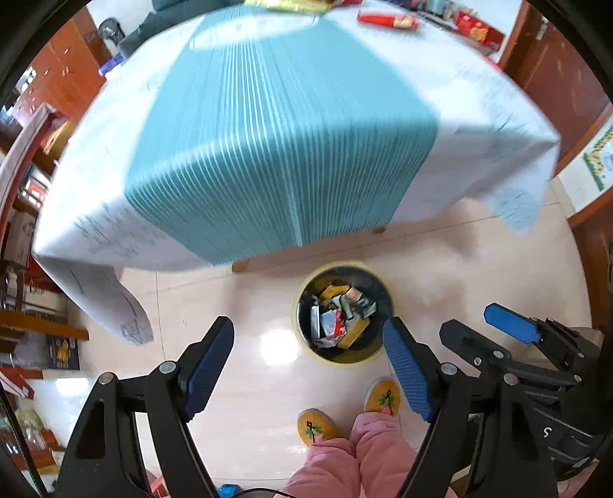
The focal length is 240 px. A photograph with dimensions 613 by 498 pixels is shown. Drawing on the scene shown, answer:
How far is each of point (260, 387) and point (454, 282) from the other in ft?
2.506

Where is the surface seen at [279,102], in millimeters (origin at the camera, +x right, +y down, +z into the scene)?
(-18, -104, 132)

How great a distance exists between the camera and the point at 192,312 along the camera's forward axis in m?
0.751

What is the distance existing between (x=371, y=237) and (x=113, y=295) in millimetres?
752

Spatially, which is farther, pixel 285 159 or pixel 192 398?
pixel 285 159

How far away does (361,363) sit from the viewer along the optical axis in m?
0.456

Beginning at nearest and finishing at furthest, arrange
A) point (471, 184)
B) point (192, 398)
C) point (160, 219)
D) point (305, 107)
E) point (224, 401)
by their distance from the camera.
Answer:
1. point (192, 398)
2. point (305, 107)
3. point (160, 219)
4. point (471, 184)
5. point (224, 401)

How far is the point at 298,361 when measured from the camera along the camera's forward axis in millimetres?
694

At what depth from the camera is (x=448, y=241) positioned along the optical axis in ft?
2.558

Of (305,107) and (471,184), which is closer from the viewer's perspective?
(305,107)

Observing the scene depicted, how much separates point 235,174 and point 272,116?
46 millimetres

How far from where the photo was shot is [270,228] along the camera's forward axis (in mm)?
234

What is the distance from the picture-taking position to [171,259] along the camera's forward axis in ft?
0.780

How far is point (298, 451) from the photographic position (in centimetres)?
60.0

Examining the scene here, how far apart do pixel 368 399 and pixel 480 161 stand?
69.5 cm

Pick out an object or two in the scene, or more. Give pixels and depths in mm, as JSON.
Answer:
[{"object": "slippers", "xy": [315, 425], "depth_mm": 587}, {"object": "bin", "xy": [304, 342], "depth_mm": 478}, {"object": "floor", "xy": [267, 383], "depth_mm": 677}, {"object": "table", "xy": [478, 111], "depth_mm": 129}, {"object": "cloth", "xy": [283, 153], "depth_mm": 138}]

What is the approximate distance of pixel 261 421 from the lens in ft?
2.091

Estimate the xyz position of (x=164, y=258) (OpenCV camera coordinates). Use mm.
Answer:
(-157, -2, 228)
